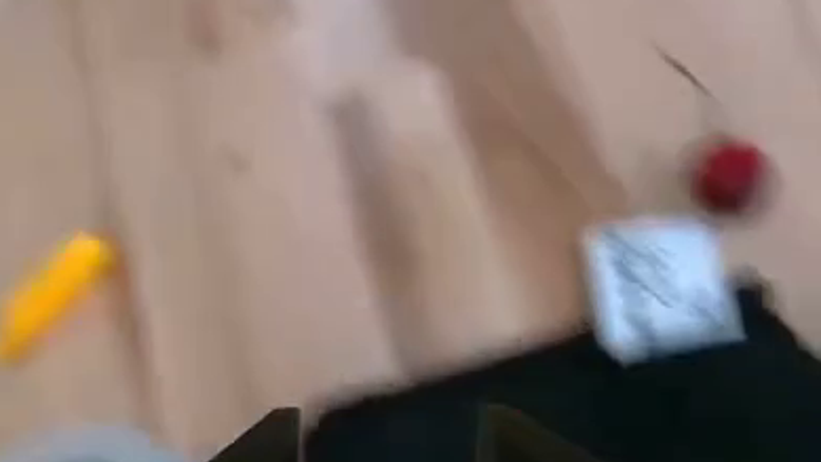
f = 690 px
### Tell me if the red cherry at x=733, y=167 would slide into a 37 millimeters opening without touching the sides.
Yep

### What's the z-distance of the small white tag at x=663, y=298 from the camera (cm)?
20.5 centimeters

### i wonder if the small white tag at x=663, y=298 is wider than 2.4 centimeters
Yep

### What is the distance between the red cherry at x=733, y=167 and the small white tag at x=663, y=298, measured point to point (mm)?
44 millimeters

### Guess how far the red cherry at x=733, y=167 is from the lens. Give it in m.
0.202 meters

